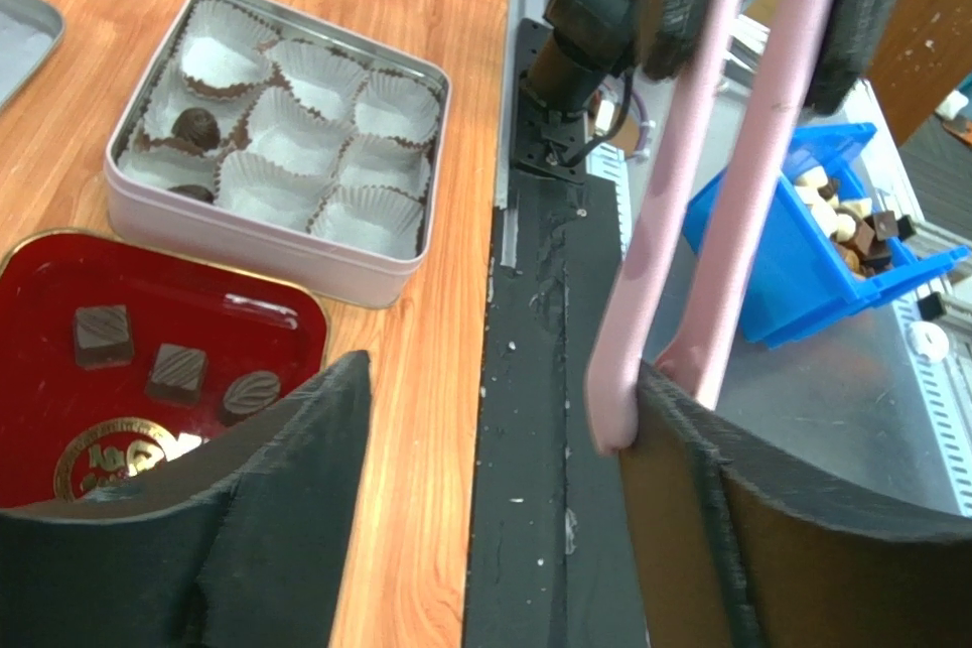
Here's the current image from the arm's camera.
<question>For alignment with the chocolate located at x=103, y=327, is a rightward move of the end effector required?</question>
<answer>no</answer>
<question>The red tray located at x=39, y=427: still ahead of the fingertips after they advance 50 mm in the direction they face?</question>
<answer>yes</answer>
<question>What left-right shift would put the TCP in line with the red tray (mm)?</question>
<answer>left: 219 mm</answer>
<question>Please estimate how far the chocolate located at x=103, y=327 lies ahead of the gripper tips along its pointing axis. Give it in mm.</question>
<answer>116 mm</answer>
